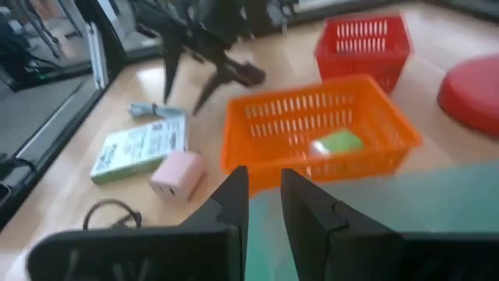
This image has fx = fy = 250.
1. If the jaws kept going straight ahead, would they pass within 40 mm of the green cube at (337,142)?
nope
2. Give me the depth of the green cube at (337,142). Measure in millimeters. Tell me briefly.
It's about 231 mm away.
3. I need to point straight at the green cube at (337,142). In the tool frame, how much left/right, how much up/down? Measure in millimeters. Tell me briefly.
Go 70 mm to the right and 27 mm down.
